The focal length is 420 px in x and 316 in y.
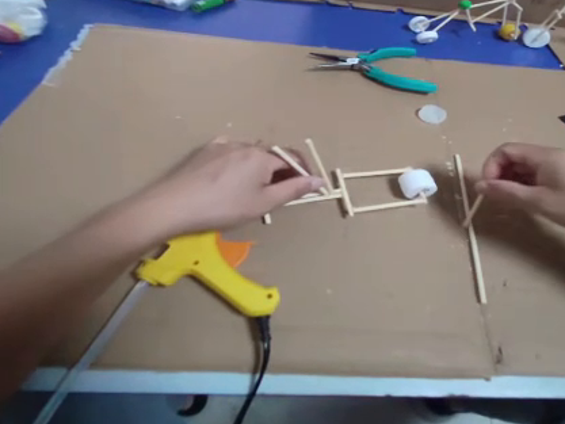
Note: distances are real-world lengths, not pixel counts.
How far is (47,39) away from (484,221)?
1.996ft

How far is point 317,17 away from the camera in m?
0.60

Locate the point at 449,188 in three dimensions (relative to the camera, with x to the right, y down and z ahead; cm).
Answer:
(16.9, -2.9, 42.0)

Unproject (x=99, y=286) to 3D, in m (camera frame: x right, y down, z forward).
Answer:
(-0.112, 0.057, 0.314)

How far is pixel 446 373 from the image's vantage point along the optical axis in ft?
1.13

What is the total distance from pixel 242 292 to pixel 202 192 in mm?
100

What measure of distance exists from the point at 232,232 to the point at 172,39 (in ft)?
1.12

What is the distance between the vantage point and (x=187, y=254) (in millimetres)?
362

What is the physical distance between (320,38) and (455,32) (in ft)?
0.76

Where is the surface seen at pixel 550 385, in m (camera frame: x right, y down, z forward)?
(0.195, 0.162, 0.338)

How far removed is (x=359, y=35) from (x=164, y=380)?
1.866 feet

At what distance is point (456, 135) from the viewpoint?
1.496 feet

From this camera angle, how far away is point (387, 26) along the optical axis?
581mm

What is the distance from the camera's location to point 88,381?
0.35 meters

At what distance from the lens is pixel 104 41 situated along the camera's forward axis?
1.631 feet

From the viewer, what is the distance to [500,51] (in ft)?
1.85

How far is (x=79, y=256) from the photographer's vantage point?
0.972 feet
